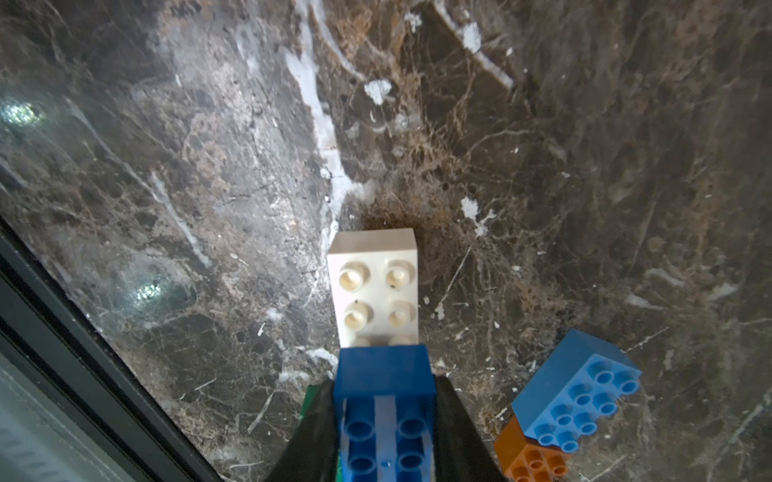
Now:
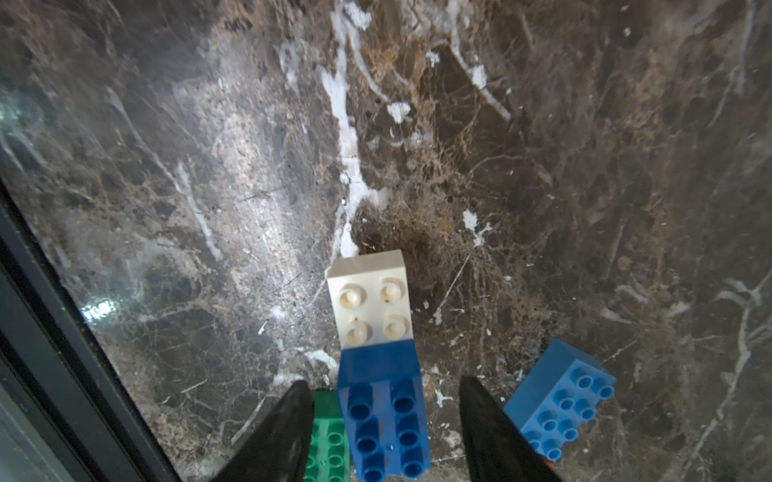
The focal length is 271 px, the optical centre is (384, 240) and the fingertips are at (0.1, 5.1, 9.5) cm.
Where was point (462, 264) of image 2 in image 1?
[464, 256]
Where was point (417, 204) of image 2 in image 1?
[409, 195]
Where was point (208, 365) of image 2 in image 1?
[215, 365]
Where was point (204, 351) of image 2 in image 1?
[209, 353]
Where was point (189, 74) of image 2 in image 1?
[144, 74]
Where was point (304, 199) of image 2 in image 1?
[285, 199]
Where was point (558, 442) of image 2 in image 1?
[575, 435]
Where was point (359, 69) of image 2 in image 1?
[327, 45]
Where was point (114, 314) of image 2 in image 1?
[120, 322]
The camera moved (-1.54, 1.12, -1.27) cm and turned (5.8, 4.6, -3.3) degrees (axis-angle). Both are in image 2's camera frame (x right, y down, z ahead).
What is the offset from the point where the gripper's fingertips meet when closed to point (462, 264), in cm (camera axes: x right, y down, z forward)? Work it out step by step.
Same point in image 1: (464, 256)
Lens distortion: small
Corrected for the turn = (464, 256) rotated by (-5.8, -4.6, 3.3) degrees = (440, 287)
Disparity in y = 287 - 264 = 23 px
Pixels from centre = 287 - 240 = 47 px
Depth = (focal length * move down - pixels from centre * move ahead) / disparity = (271 * 1.12 - 47 * (-1.27)) / 23 = (303.52 - (-59.69)) / 23 = 363.21 / 23 = 15.8 cm
Right of the camera = (x - centre x) * depth / focal length = (462 - 384) * 15.8 / 271 = 4.5 cm
Down from the camera = (y - centre y) * depth / focal length = (264 - 240) * 15.8 / 271 = 1.4 cm
Offset = (right, down, depth) - fingertips = (4.5, 1.4, 15.8) - (0.1, 5.1, 9.5) = (4.4, -3.7, 6.3) cm
Is that point where the fingertips would close? no
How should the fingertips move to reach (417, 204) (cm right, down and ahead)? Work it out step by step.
Same point in image 1: (409, 195)
Lens distortion: small
Corrected for the turn = (409, 195) rotated by (-5.8, -4.6, 3.3) degrees = (389, 224)
Disparity in x = 389 - 417 = -28 px
Pixels from centre = 389 - 384 = 5 px
Depth = (focal length * move right - pixels from centre * move ahead) / disparity = (271 * (-1.54) - 5 * (-1.27)) / (-28) = (-417.34 - (-6.35)) / (-28) = -410.99 / (-28) = 14.7 cm
Right of the camera ~ 1.8 cm
Down from the camera ~ -1.8 cm
Offset = (right, down, depth) - fingertips = (1.8, -1.8, 14.7) - (0.1, 5.1, 9.5) = (1.7, -6.9, 5.2) cm
Is that point where the fingertips would close? no
